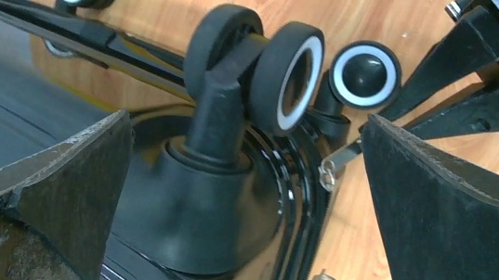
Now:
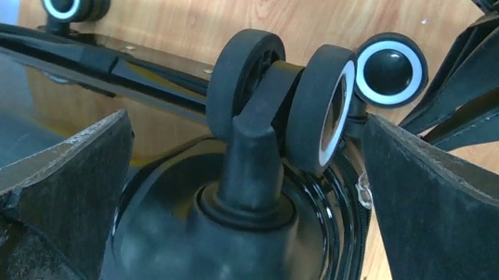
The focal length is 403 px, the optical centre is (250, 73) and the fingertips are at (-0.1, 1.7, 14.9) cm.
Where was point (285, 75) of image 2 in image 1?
[256, 44]
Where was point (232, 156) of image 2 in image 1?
[201, 105]
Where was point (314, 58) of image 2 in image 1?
[282, 30]
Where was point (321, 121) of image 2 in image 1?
[280, 82]
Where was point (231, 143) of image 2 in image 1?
[202, 94]
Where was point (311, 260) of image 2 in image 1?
[265, 221]
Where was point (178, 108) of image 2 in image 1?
[164, 80]
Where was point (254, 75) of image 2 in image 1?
[230, 43]
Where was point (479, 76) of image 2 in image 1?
[438, 72]
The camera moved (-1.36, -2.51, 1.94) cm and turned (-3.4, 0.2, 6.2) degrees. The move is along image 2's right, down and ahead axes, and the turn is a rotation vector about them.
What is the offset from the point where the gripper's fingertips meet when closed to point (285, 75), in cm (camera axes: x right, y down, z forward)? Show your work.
Match in image 1: (256, 44)
Lens distortion: small
Without the rotation = (256, 44) rotated by (3.4, -0.2, -6.2) degrees = (250, 19)
Shift in y = 19 − 75 = -56 px
Pixels from centre = 19 − 73 = -54 px
Depth = (focal length × move down − pixels from centre × move ahead) / shift = (403 × (-2.51) − (-54) × 1.94) / (-56) = (-1011.53 − (-104.76)) / (-56) = -906.77 / (-56) = 16.2 cm
Right of the camera = (x − centre x) × depth / focal length = (285 − 250) × 16.2 / 403 = 1.4 cm
Down from the camera = (y − centre y) × depth / focal length = (75 − 73) × 16.2 / 403 = 0.1 cm
Offset = (right, down, depth) − fingertips = (1.4, 0.1, 16.2) − (-0.1, 1.7, 14.9) = (1.5, -1.6, 1.3) cm
Would closing now pinch that exact spot? no
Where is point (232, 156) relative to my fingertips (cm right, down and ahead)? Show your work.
Match in image 1: (201, 105)
Lens distortion: small
Without the rotation = (201, 105) rotated by (3.4, -0.2, -6.2) degrees = (202, 86)
Shift in y = 86 − 156 = -70 px
Pixels from centre = 86 − 73 = 13 px
Depth = (focal length × move down − pixels from centre × move ahead) / shift = (403 × (-2.51) − 13 × 1.94) / (-70) = (-1011.53 − 25.22) / (-70) = -1036.75 / (-70) = 14.8 cm
Right of the camera = (x − centre x) × depth / focal length = (232 − 250) × 14.8 / 403 = -0.7 cm
Down from the camera = (y − centre y) × depth / focal length = (156 − 73) × 14.8 / 403 = 3.0 cm
Offset = (right, down, depth) − fingertips = (-0.7, 3.0, 14.8) − (-0.1, 1.7, 14.9) = (-0.6, 1.3, -0.1) cm
Would closing now pinch that exact spot? yes
